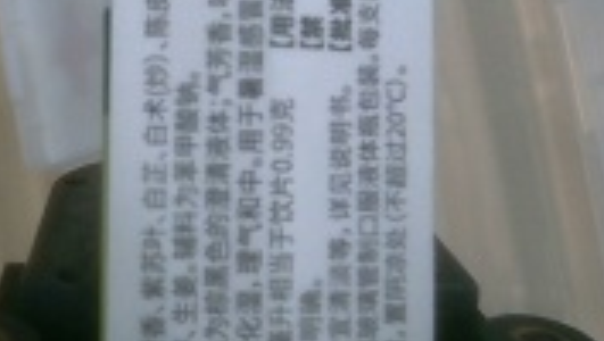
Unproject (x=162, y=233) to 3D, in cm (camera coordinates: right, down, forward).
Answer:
(-1.3, 0.6, 6.7)

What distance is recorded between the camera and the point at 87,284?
0.248 feet

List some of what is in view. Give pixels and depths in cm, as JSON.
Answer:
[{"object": "box", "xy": [267, 104], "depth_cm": 6.9}]

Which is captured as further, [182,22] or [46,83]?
[46,83]

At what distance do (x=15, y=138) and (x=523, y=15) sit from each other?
229 millimetres

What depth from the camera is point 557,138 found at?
1.181ft

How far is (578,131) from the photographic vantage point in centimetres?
36.3

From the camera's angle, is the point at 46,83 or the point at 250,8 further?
the point at 46,83

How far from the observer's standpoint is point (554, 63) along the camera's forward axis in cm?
36.1

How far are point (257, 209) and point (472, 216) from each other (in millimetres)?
286

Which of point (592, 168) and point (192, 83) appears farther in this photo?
point (592, 168)

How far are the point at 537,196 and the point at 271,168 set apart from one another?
1.000 feet

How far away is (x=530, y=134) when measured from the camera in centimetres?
35.5

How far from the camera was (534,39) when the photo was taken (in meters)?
0.358

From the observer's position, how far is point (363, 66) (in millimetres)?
72

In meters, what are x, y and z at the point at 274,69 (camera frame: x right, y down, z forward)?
(-0.003, -0.009, 0.069)

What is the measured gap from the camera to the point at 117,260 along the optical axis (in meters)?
0.066

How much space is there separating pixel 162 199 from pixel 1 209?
9.13 inches
